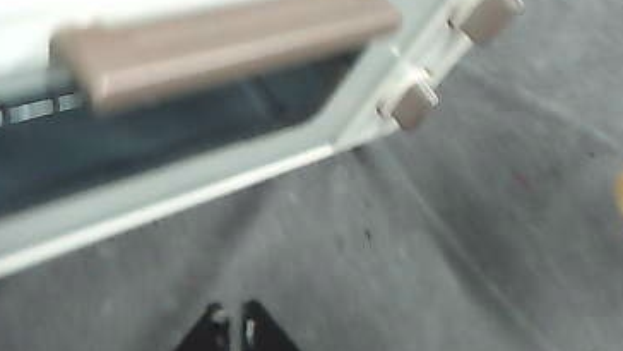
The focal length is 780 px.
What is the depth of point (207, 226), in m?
0.449
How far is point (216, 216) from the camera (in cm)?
45.7
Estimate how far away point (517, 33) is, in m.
0.698
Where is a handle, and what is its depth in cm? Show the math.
Pixel: (225, 45)
Edge pixels: (220, 6), (234, 80)
Apparent size = sqrt((234 - 220)^2 + (80 - 6)^2) = 75 px
Physical size: about 2.6 cm
Distance = focal length * physical size / apparent size = 780 * 2.6 / 75 = 27.0 cm
